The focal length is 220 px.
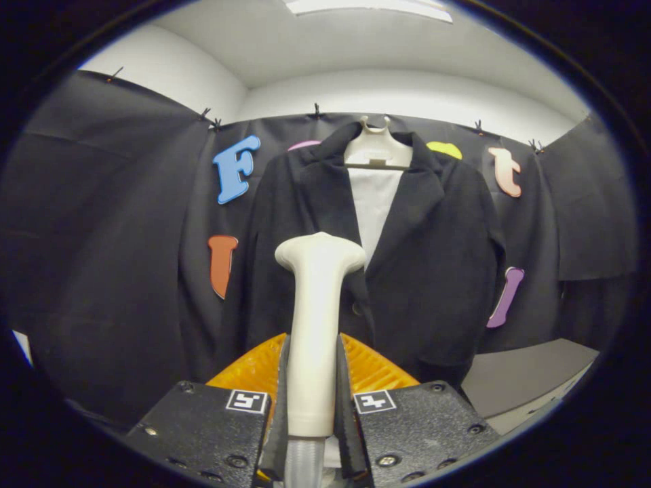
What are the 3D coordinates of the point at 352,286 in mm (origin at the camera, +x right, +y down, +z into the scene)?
(34, 59, 262)

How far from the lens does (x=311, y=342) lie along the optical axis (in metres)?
0.11

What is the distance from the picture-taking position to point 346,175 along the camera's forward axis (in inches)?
12.17

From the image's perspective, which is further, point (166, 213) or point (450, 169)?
point (166, 213)

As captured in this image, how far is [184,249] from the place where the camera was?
30.38 inches

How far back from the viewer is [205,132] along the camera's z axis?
82.8cm

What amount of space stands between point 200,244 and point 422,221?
2.737 feet

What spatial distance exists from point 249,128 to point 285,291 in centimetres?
97.6

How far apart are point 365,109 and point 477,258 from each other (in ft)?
3.69

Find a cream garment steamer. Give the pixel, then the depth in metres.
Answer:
(314, 325), 0.118 metres

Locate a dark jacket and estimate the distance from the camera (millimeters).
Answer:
[432,257], 276 millimeters

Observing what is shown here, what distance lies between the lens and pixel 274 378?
3.17 inches

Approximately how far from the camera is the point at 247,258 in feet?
1.14

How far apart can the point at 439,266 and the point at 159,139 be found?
1047 mm

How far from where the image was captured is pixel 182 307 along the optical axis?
0.77 metres

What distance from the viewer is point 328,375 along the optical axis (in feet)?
0.31

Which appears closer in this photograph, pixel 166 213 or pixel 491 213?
pixel 491 213

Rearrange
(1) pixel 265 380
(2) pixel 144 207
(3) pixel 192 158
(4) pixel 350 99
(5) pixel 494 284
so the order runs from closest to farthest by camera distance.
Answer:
(1) pixel 265 380
(5) pixel 494 284
(2) pixel 144 207
(3) pixel 192 158
(4) pixel 350 99

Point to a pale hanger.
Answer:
(377, 150)

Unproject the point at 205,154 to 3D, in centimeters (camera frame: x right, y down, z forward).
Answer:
(-57.0, -50.1, 85.0)

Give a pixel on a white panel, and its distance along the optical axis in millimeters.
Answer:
(375, 203), 304 millimeters
